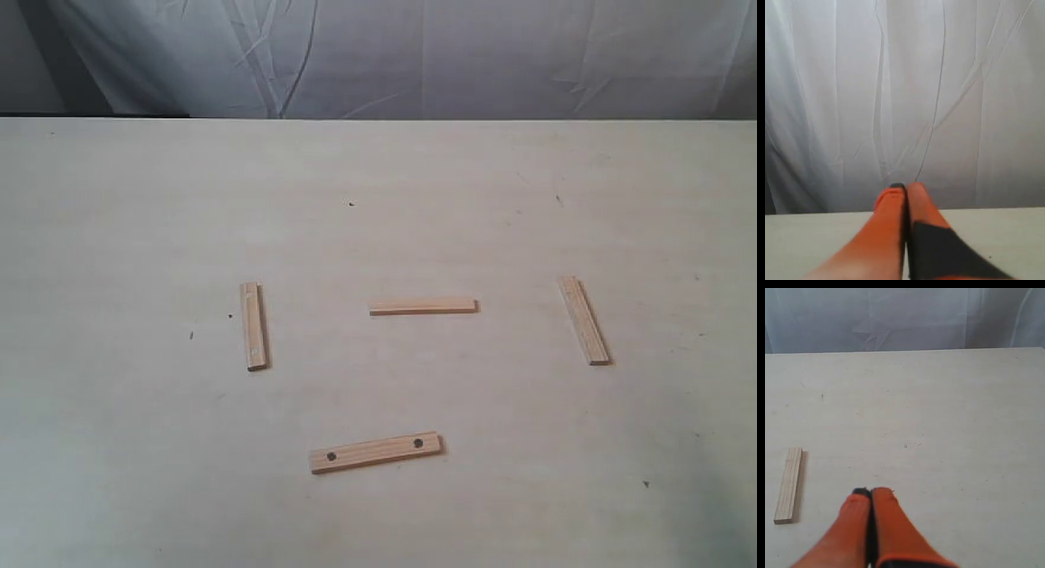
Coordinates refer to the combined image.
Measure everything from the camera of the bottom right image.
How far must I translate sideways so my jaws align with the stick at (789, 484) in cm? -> left by 9.1
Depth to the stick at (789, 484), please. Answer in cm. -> 35.5
